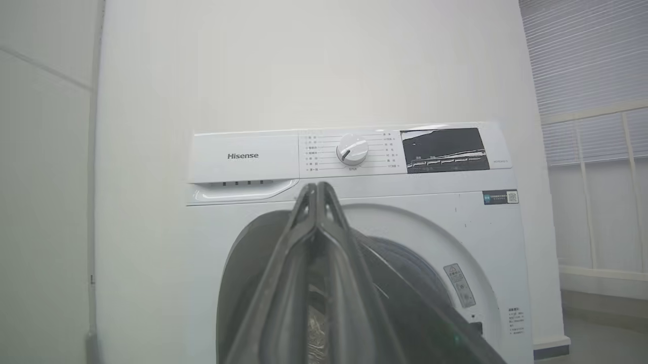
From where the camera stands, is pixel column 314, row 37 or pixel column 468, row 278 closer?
pixel column 468, row 278
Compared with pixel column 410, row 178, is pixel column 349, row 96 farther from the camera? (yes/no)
yes
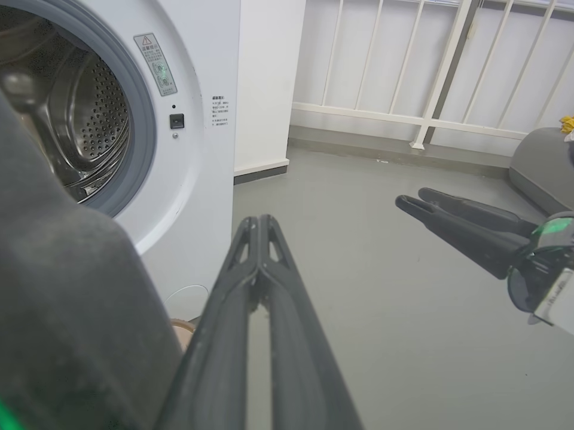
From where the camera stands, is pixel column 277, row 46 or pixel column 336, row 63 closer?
pixel column 277, row 46
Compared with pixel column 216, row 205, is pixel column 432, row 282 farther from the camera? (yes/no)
yes
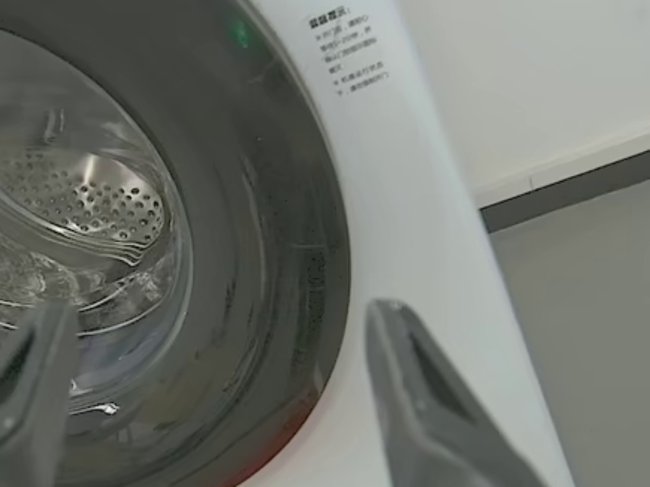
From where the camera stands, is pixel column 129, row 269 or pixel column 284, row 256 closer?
pixel column 284, row 256
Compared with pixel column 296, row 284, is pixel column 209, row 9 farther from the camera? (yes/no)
no
